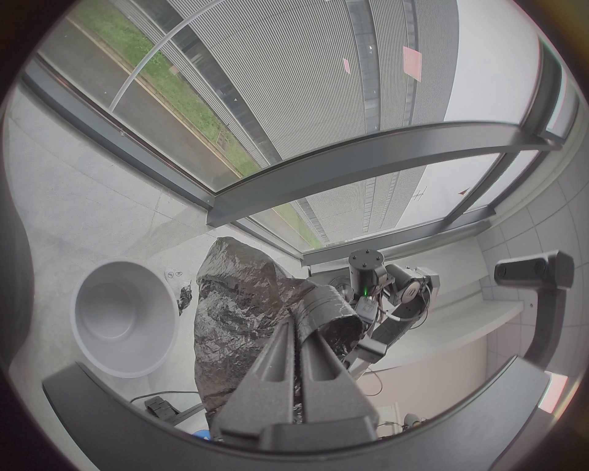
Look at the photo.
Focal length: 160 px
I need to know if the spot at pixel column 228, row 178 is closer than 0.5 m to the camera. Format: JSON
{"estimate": false}

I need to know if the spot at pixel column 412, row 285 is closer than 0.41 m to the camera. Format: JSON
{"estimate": true}

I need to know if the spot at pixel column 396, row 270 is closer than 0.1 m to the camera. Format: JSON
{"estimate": false}

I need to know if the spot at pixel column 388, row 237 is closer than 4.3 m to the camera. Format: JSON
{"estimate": true}

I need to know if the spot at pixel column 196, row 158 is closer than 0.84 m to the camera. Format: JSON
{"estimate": true}

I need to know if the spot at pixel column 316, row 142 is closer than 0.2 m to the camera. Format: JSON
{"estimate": false}

